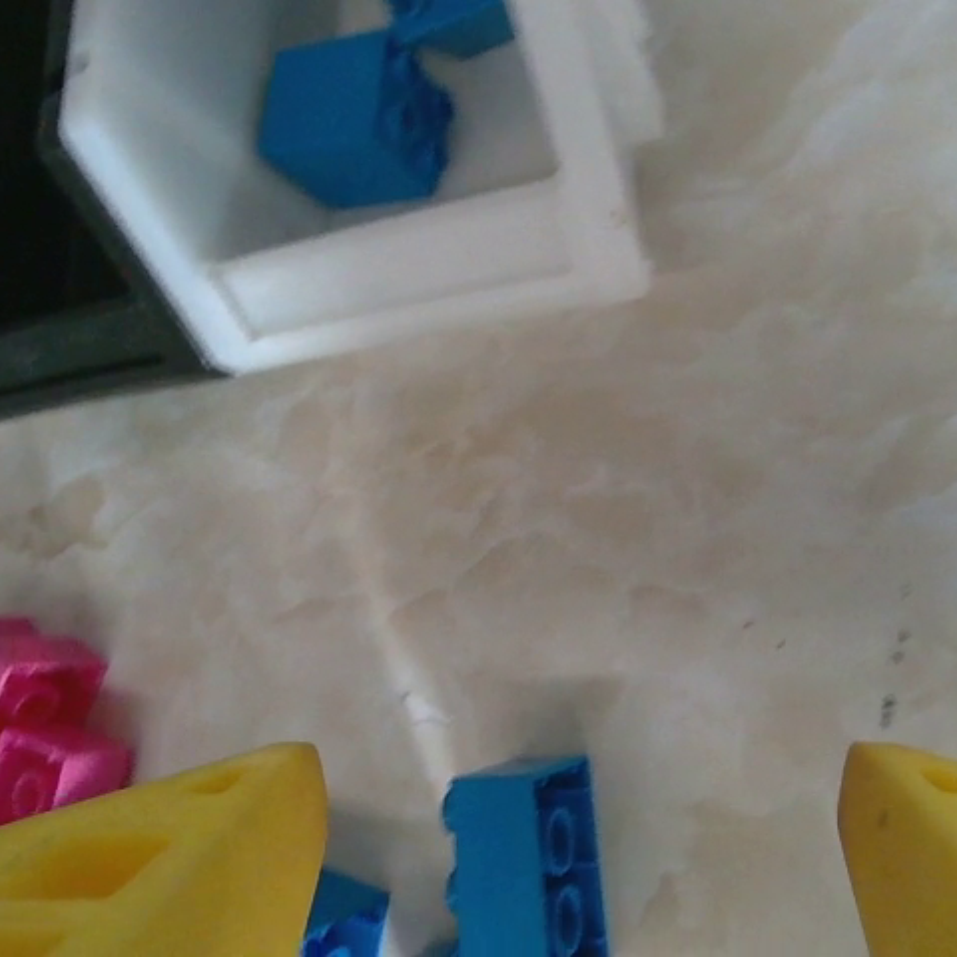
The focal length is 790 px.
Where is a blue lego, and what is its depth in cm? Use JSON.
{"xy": [353, 128], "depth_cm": 20.0}
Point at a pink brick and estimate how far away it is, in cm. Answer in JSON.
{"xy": [48, 768], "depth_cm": 22.2}
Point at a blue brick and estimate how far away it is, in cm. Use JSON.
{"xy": [461, 28], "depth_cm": 22.0}
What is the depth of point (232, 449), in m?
0.246
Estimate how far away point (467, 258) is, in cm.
17.5
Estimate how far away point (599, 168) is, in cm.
15.4
